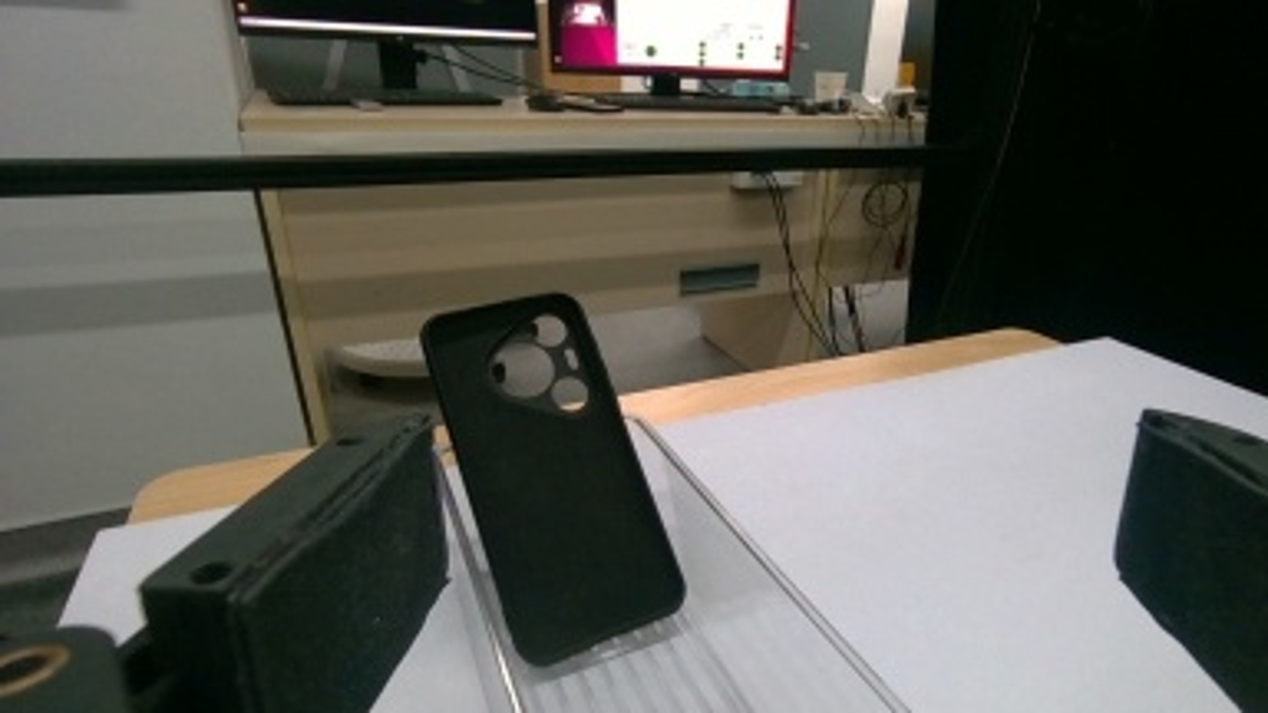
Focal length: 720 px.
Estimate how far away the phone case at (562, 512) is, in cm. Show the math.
Real size ≈ 16.6 cm
Edges: (488, 305), (607, 637)
Apparent size = √((607 - 488)² + (637 - 305)²) = 353 px
Distance = focal length × real size / apparent size = 720 × 16.6 / 353 = 33.9 cm
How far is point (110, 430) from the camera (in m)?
1.235
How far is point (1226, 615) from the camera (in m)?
0.076
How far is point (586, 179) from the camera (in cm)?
145.1
